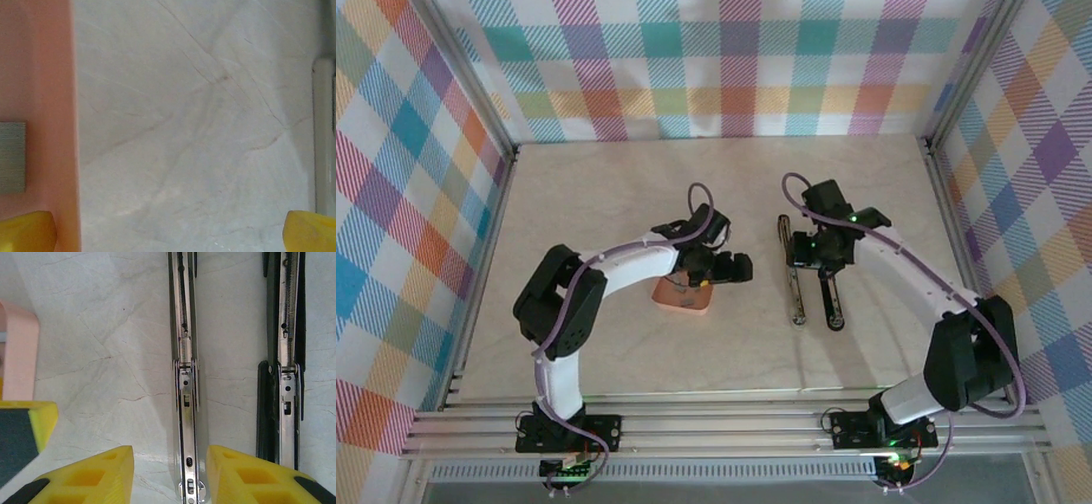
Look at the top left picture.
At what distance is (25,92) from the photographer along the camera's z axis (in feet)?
0.31

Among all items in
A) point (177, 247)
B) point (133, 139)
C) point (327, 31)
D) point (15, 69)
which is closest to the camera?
point (15, 69)

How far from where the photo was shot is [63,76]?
10.1 cm

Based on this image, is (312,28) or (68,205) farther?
(312,28)

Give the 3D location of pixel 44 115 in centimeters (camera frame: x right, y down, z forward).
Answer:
(-4.7, -0.4, 10.0)

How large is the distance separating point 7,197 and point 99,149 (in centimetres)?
3.9

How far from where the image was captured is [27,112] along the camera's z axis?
0.319ft

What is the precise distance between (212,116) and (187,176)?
0.03 metres

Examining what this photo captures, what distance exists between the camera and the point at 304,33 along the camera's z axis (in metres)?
0.15

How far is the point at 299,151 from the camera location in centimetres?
17.2

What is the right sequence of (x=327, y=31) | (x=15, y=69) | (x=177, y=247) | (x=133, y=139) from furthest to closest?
(x=327, y=31)
(x=177, y=247)
(x=133, y=139)
(x=15, y=69)

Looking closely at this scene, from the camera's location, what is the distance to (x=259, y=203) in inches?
6.46

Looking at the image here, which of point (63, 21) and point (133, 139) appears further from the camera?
point (133, 139)

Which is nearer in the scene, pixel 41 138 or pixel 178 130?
pixel 41 138

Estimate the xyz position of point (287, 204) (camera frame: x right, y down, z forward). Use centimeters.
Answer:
(8.0, 5.2, 17.6)

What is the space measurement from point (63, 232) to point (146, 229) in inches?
1.56

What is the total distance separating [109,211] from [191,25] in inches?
3.68

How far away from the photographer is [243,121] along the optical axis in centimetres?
14.6

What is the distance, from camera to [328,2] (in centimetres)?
15.8

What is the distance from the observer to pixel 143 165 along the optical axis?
0.12 metres

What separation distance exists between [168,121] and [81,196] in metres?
0.05

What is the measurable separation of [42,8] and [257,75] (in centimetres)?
10.8

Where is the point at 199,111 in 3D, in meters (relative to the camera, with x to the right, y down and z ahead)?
(0.016, -0.007, 0.132)
